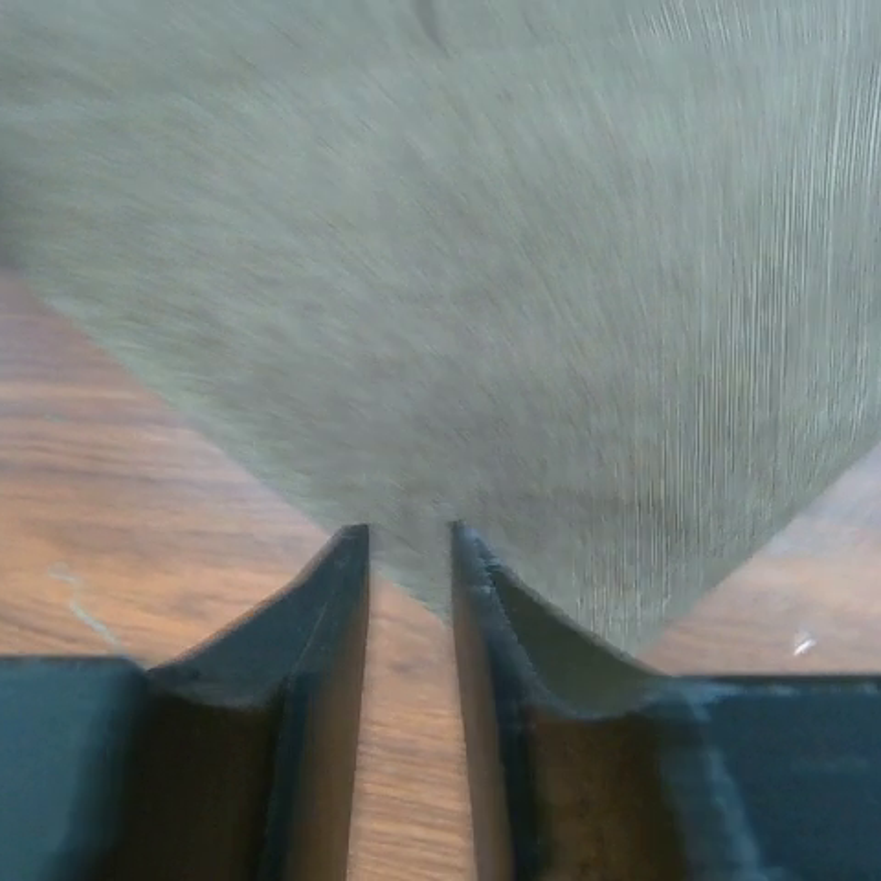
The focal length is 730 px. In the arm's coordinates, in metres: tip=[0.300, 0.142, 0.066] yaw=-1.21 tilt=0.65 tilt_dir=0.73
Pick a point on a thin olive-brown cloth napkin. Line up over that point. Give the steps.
Thin olive-brown cloth napkin: at (577, 276)
Where the gripper would land: (457, 469)
Error right in the image ≈ 0.028 m
Error up in the image ≈ 0.051 m
Image right, in the arm's axes = (cos(yaw), sin(yaw)) = (cos(-1.21), sin(-1.21)) = (0.353, -0.936)
Image up, in the arm's axes = (-sin(yaw), cos(yaw)) = (0.936, 0.353)
Move = error right × image right + error up × image up = 0.028 × (0.353, -0.936) + 0.051 × (0.936, 0.353) = (0.058, -0.008) m
Goal = tip + move = (0.300, 0.142) + (0.058, -0.008) = (0.358, 0.134) m
Distance to move = √(0.058² + (-0.008)²) = 0.059 m
Lined up before the move (within 0.02 m)? 0.059 ≥ 0.02, so no
